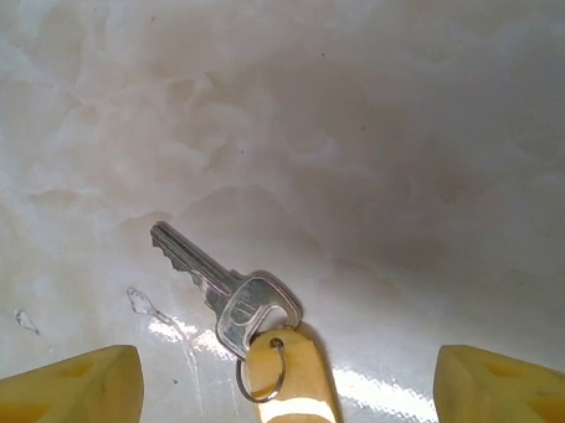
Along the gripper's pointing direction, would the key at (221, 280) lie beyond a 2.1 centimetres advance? yes
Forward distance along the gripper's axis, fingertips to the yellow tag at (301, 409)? 2.4 centimetres
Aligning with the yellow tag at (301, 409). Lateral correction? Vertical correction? 0.4 centimetres to the right; 4.0 centimetres down
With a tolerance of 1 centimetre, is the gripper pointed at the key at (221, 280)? no
